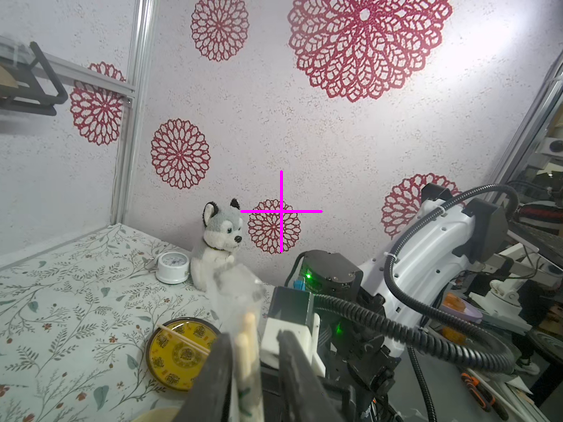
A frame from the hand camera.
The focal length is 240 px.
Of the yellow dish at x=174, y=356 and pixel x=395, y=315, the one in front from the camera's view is pixel x=395, y=315.
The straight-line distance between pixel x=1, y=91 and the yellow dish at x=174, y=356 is 49.3 cm.
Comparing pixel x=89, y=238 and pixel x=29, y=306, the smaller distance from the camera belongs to pixel x=29, y=306.
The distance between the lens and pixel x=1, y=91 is 31.9 cm.
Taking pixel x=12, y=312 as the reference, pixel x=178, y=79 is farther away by 30.5 cm.
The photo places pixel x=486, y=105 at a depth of 63.2 cm.
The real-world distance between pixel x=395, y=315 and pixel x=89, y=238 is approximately 79.1 cm.
